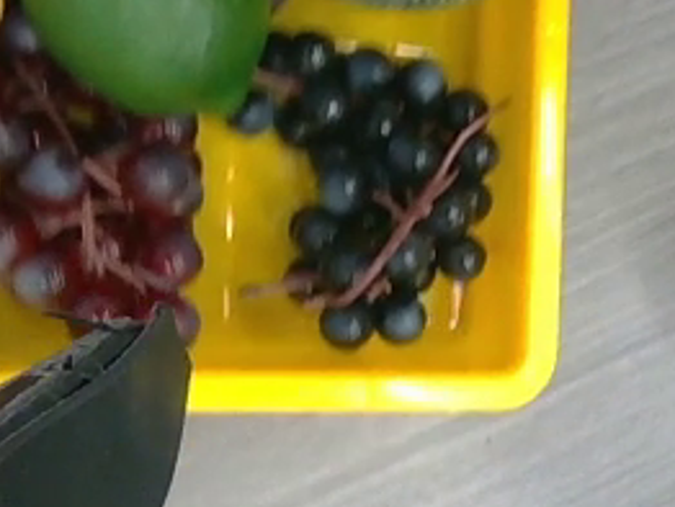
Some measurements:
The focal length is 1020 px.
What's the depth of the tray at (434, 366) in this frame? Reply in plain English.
Somewhere near 32.9 cm.
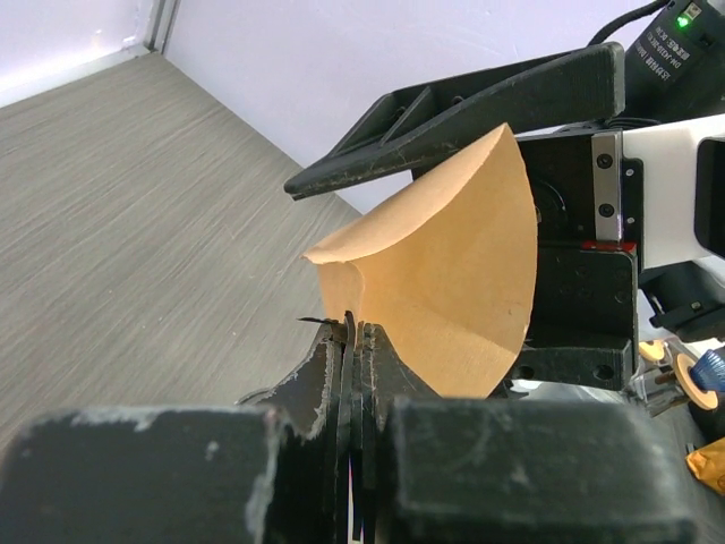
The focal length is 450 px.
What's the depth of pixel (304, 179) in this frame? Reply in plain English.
Somewhere near 16.4 cm.
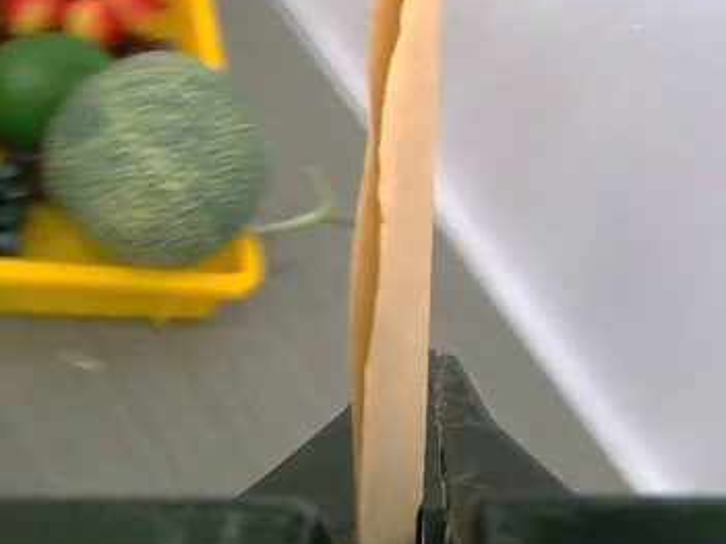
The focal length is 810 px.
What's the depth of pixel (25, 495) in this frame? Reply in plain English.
Somewhere near 43.1 cm.
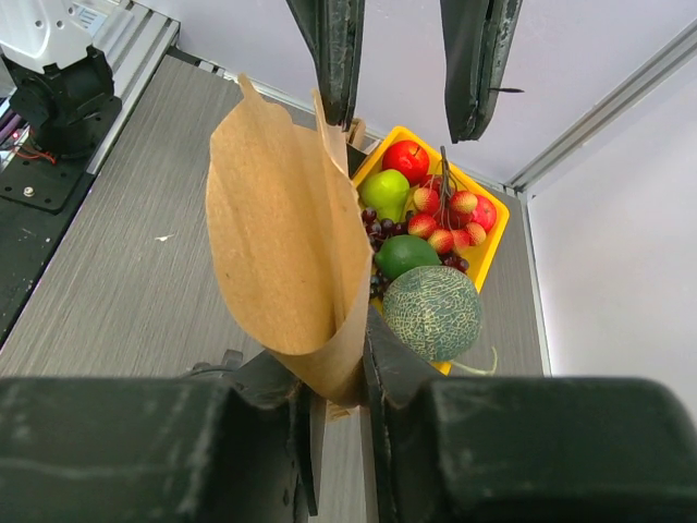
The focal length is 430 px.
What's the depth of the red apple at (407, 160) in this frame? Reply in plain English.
Somewhere near 68.1 cm.
